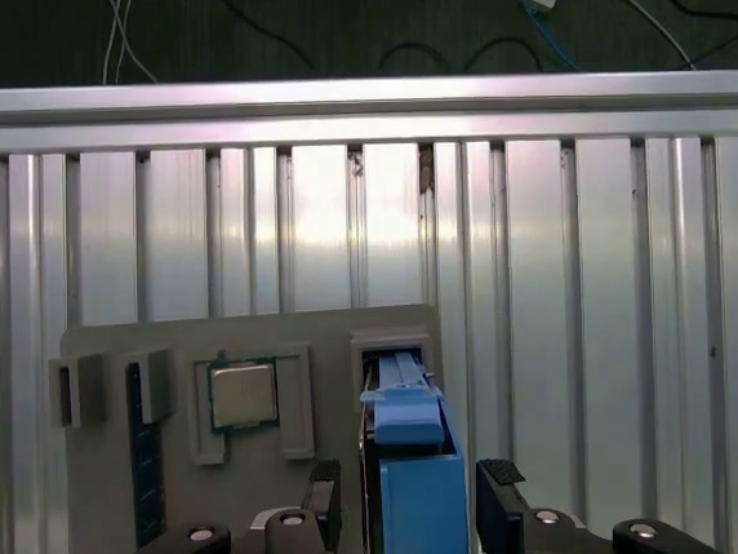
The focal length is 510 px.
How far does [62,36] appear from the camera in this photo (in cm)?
116.3

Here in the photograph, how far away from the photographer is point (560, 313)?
0.284 metres

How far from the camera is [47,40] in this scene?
1165mm

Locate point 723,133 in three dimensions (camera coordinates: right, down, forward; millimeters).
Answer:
(201, -81, 285)

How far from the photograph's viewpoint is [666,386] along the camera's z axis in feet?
0.927

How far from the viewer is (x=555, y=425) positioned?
0.282m

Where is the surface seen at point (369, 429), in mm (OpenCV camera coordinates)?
(0, 39, 132)

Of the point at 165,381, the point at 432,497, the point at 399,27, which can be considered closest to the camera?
the point at 432,497

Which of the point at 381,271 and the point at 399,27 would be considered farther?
the point at 399,27

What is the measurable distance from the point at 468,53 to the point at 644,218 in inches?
38.08

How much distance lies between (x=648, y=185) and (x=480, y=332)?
0.126 meters

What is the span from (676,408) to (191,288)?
0.280m

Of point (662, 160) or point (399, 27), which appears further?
point (399, 27)

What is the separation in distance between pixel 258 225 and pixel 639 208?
21.6 centimetres

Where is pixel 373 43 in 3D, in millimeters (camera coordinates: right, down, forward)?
(10, -518, 1138)

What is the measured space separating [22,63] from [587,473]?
1.398 m

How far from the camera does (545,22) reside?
3.722ft

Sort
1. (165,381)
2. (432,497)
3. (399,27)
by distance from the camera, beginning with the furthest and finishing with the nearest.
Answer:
1. (399,27)
2. (165,381)
3. (432,497)

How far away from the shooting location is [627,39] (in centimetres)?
113.6

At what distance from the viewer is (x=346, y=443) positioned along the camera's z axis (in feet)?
0.898

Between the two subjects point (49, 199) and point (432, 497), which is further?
point (49, 199)

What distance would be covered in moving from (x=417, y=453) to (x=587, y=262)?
0.201 metres

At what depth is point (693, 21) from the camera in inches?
44.87
